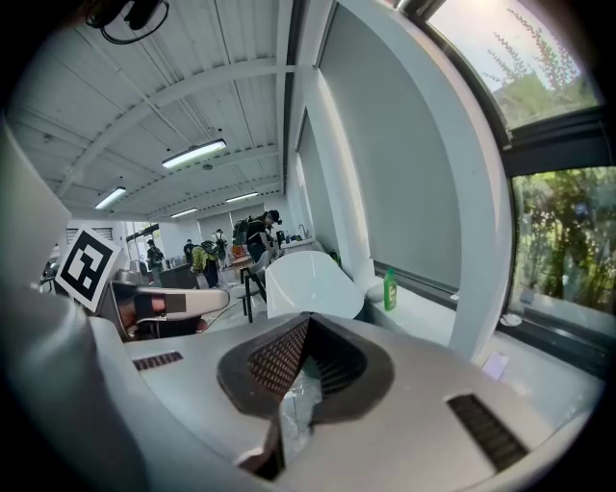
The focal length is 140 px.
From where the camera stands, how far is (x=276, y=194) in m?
4.56

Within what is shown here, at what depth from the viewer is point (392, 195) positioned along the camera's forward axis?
69.9cm

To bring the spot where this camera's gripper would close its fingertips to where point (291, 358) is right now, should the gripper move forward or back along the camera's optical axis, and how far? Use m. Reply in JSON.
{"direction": "back", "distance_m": 0.025}

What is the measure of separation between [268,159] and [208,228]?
115.53 inches

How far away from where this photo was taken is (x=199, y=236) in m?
4.17

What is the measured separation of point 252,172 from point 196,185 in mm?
1616

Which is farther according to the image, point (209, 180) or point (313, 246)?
point (209, 180)

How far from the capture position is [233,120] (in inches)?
65.30

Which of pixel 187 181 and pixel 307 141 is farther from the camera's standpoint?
pixel 187 181

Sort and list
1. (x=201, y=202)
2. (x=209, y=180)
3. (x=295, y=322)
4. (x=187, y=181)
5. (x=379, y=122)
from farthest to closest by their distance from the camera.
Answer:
(x=201, y=202) > (x=209, y=180) > (x=187, y=181) > (x=379, y=122) > (x=295, y=322)

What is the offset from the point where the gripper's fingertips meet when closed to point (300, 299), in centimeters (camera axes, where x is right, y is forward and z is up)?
(-8.8, 133.5, -51.8)

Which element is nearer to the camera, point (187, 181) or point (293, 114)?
point (293, 114)

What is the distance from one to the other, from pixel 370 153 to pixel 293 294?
1.39 meters

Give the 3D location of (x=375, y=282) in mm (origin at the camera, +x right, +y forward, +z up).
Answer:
(505, 1041, -300)

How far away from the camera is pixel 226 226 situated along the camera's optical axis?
4255mm

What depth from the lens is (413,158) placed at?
49.5cm

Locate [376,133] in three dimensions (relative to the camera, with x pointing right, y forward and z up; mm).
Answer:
(368, 644, 614)

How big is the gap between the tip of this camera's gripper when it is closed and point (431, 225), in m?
0.66

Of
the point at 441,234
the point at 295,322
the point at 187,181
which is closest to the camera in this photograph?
the point at 295,322

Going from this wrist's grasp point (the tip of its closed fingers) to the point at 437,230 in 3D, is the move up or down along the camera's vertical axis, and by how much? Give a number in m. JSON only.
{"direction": "up", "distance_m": 0.110}

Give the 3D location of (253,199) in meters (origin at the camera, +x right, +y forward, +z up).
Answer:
(-1.808, 4.382, 1.439)

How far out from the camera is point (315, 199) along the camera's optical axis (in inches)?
87.39

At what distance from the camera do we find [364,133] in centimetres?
74.4

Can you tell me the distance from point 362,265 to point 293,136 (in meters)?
2.35

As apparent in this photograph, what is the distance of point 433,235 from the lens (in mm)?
503

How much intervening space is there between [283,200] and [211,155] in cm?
259.9

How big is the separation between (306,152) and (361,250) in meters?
1.85
